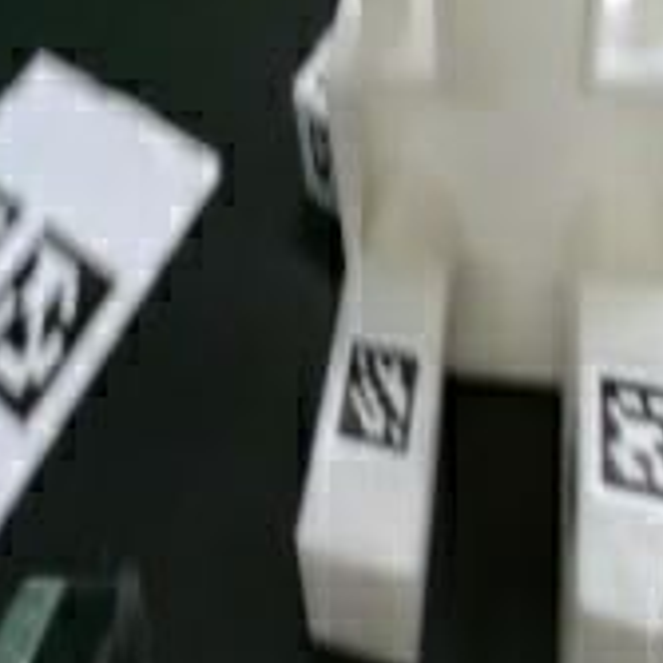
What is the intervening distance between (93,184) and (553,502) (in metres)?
0.209

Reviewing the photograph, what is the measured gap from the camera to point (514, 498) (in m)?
0.185

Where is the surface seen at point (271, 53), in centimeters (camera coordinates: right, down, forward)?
(-2.9, -7.6, 30.2)

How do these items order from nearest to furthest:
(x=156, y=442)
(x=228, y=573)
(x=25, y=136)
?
1. (x=228, y=573)
2. (x=156, y=442)
3. (x=25, y=136)

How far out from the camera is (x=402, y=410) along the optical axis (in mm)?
168

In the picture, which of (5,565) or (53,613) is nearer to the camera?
(53,613)

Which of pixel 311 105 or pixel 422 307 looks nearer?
pixel 422 307

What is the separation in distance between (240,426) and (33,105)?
0.177 metres

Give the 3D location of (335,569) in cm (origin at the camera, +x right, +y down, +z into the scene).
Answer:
(0.1, 3.3, 15.8)

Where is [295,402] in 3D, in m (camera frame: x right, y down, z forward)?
(-0.012, 0.014, 0.214)

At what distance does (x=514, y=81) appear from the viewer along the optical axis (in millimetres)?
162

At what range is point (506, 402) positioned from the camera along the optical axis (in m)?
0.198

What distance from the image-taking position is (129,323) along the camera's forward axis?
244mm

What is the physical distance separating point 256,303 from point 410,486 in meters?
0.096

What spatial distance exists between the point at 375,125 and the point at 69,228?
155 millimetres

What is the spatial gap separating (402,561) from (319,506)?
0.023 m

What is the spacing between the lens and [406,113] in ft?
0.580

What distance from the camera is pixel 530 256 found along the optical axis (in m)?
0.183

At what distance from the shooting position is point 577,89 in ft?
0.512

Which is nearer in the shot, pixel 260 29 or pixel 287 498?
pixel 287 498

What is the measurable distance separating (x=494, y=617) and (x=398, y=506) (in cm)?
3.7

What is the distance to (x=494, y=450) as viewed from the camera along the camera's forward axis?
193 millimetres

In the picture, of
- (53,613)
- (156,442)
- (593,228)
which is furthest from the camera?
(156,442)
